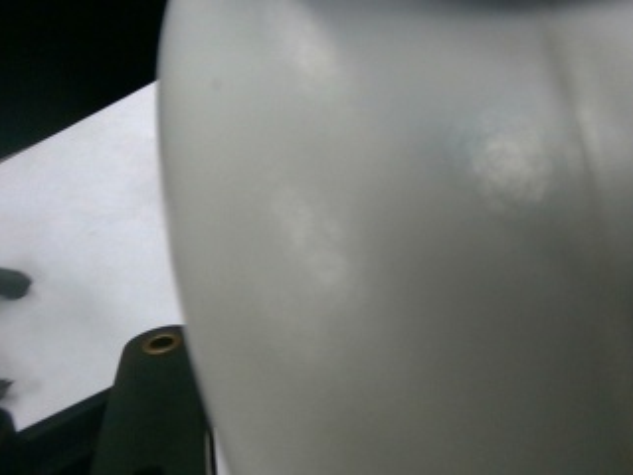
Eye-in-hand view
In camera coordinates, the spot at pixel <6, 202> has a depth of 0.426m.
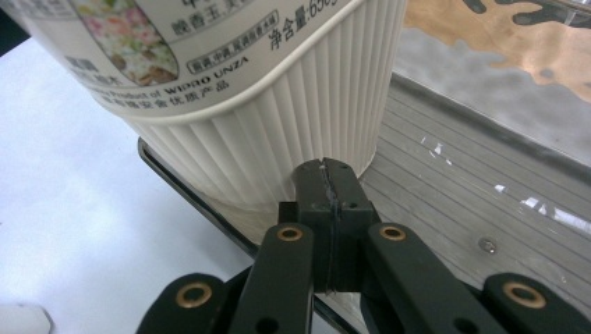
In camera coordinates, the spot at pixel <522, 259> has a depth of 0.146m.
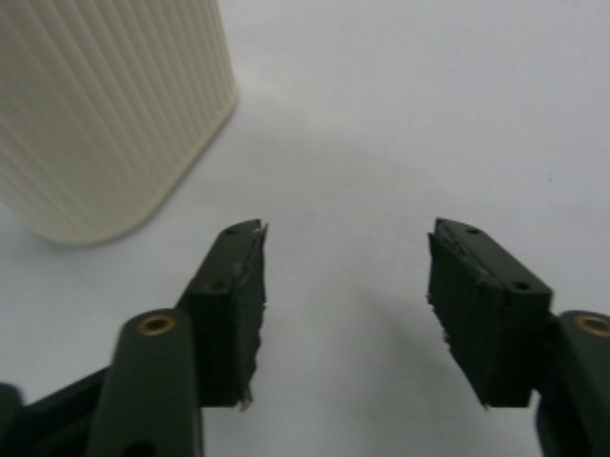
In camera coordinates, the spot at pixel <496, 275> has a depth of 0.073m.
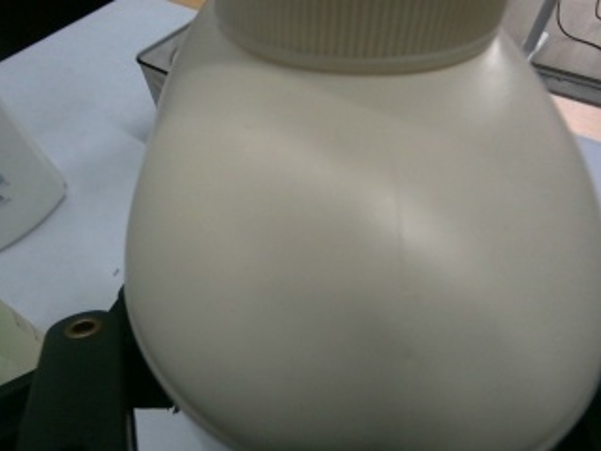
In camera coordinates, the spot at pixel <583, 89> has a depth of 1.446m.
